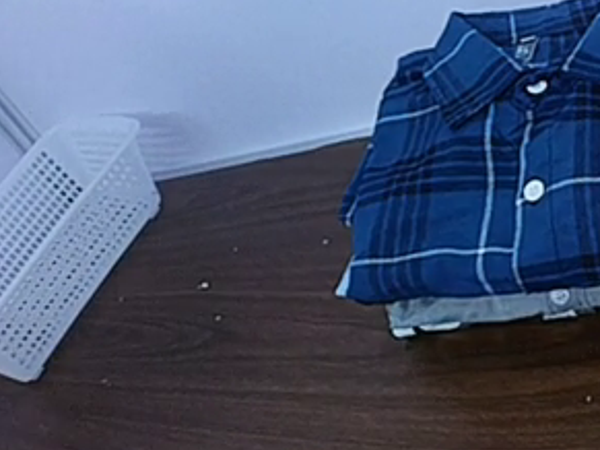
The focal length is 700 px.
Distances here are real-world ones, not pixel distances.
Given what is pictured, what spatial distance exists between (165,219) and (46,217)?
23.0cm

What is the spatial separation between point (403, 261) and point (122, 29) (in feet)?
1.666

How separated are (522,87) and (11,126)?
2.660ft

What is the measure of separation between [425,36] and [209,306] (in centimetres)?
32.6

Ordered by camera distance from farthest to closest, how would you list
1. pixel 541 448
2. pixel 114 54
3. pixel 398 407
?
pixel 114 54, pixel 398 407, pixel 541 448

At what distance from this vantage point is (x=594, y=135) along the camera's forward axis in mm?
364

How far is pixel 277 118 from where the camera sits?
77.7 centimetres

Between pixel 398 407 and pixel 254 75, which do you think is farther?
pixel 254 75

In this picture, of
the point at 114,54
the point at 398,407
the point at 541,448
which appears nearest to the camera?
the point at 541,448

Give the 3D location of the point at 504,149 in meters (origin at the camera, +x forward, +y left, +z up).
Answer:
(0.403, -0.122, 0.045)

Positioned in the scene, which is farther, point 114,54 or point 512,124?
point 114,54

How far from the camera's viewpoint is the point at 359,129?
28.83 inches

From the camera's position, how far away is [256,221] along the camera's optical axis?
2.354 feet

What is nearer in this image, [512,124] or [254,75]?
[512,124]

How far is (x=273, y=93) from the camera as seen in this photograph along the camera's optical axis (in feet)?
2.469

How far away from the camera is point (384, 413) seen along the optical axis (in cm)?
47.5

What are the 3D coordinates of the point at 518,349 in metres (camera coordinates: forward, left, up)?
(0.449, -0.143, -0.086)

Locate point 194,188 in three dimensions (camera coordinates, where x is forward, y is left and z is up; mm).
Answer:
(834, 126, 41)

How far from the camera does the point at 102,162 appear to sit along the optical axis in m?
0.915

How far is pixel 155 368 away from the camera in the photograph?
0.649m

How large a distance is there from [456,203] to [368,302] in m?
0.080

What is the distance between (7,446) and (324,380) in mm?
402

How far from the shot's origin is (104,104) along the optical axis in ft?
2.881
